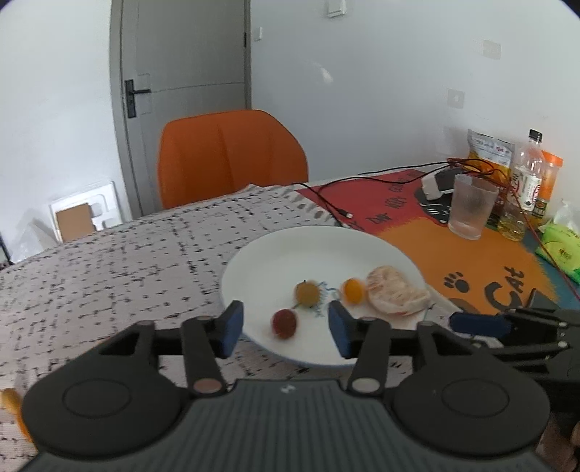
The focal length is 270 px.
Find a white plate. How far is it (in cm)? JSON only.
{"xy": [276, 251], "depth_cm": 32.4}
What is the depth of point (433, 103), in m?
0.659
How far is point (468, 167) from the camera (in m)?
0.533
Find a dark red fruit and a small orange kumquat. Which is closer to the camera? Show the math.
Dark red fruit: at (284, 323), depth ≈ 22.9 cm
Small orange kumquat: at (353, 291), depth ≈ 26.4 cm
Compare the depths: 22.9 < 26.4
Answer: dark red fruit
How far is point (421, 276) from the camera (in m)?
0.257
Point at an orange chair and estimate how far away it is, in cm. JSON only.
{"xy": [232, 153], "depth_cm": 78.9}
